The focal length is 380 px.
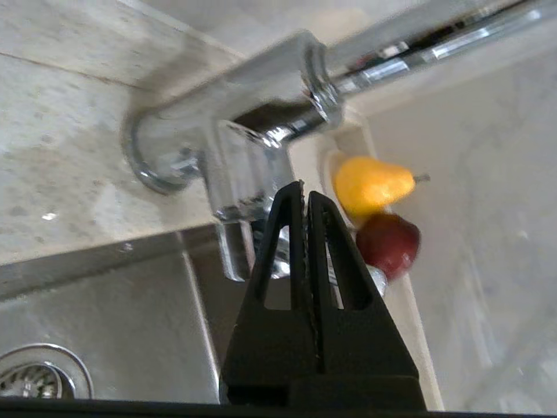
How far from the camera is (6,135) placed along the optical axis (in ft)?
0.509

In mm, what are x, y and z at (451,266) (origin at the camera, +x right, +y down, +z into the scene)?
(237, 79, 523)

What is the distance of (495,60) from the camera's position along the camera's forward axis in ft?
1.580

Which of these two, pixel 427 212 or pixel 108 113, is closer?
pixel 108 113

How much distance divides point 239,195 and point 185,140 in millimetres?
49

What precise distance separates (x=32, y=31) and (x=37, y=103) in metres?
0.031

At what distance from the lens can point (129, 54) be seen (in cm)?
20.2

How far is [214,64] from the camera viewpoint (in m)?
0.249

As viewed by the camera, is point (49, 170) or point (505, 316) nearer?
point (49, 170)

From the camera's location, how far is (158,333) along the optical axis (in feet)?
1.517

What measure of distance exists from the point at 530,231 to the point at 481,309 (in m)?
0.118

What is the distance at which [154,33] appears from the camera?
7.74 inches

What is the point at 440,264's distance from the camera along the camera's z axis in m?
0.528

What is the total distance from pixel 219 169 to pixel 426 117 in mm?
415

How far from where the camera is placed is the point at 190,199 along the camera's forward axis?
0.818 feet

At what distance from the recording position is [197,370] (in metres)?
0.502

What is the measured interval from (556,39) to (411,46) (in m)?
0.400

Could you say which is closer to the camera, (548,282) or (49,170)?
(49,170)

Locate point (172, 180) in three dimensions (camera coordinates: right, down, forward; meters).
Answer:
(-0.066, -0.018, 0.232)

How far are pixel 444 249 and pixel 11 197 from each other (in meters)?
0.510

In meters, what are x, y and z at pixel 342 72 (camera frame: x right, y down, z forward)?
(0.031, -0.066, 0.184)
